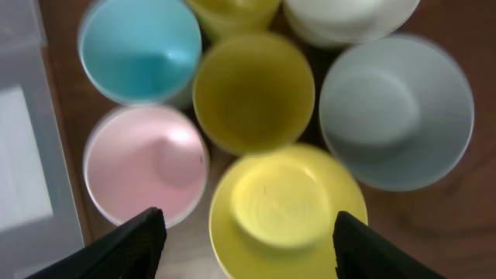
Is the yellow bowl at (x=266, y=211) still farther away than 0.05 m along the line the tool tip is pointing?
Yes
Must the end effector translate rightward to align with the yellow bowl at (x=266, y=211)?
Yes
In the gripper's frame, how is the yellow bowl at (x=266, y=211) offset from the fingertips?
0.018 m right, 0.086 m down, 0.110 m forward
